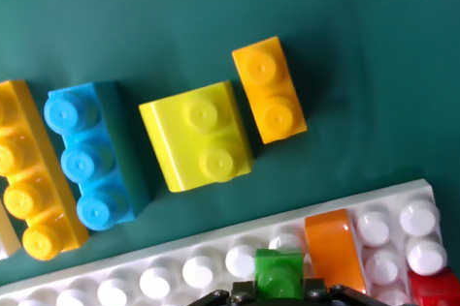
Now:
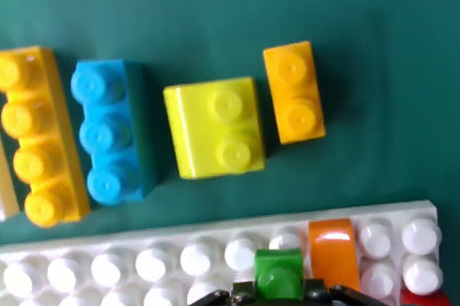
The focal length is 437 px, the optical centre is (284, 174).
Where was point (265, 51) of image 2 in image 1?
[234, 53]
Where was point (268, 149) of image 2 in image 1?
[254, 151]
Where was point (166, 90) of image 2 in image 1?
[141, 107]
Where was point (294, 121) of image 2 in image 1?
[272, 121]
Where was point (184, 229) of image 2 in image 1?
[184, 242]
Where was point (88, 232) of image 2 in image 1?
[91, 259]
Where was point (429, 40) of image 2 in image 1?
[400, 17]
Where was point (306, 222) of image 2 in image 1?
[302, 218]
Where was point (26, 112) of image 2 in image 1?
[7, 149]
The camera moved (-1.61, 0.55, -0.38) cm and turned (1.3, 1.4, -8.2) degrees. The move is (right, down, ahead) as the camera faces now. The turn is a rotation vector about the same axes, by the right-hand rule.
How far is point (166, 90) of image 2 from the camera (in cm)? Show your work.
Same point in image 1: (141, 107)
Lens distortion: small
Without the rotation = (141, 107) rotated by (-1.3, -1.4, 8.2) degrees = (140, 96)
Parallax in x = 140 − 166 = -26 px
Pixels from centre = 140 − 284 = -144 px
Depth = (focal length × move right − pixels from centre × move ahead) ÷ parallax = (437 × (-1.61) − (-144) × (-0.38)) ÷ (-26) = (-703.57 − 54.72) ÷ (-26) = -758.29 ÷ (-26) = 29.2 cm
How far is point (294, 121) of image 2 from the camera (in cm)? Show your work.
Same point in image 1: (272, 121)
Lens distortion: small
Without the rotation = (272, 121) rotated by (-1.3, -1.4, 8.2) degrees = (268, 129)
Parallax in x = 268 − 294 = -26 px
Pixels from centre = 268 − 284 = -16 px
Depth = (focal length × move right − pixels from centre × move ahead) ÷ parallax = (437 × (-1.61) − (-16) × (-0.38)) ÷ (-26) = (-703.57 − 6.08) ÷ (-26) = -709.65 ÷ (-26) = 27.3 cm
